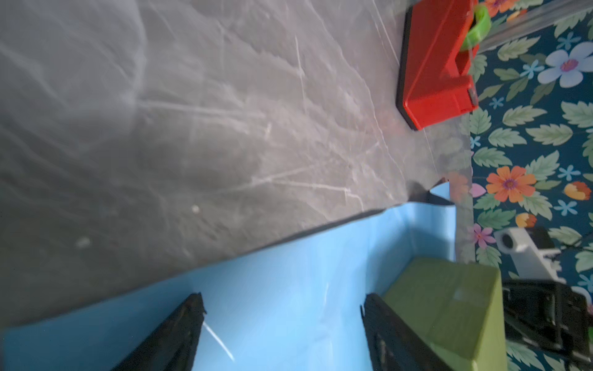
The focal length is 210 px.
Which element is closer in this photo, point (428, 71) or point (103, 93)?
point (103, 93)

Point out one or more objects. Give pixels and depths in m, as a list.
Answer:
- gift box [449, 305]: 0.158 m

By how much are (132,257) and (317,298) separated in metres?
0.110

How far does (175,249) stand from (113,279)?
2.2 centimetres

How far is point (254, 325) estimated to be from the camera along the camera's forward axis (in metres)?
0.110

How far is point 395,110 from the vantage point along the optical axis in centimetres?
22.8

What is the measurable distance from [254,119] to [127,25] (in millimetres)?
62

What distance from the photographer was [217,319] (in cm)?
9.8

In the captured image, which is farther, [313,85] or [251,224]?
[313,85]

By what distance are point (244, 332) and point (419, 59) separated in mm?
311

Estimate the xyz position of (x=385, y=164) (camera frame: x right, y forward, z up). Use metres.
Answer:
(0.100, 0.209, 0.021)

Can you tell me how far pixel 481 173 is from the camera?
1.898 ft

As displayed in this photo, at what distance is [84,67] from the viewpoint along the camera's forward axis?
7.3cm

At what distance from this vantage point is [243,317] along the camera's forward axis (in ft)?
0.349

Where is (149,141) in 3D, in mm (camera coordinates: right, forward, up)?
(-56, 85, 17)

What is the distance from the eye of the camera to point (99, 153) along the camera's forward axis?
2.95 inches

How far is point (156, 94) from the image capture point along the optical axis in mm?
86

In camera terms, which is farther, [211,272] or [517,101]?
[517,101]
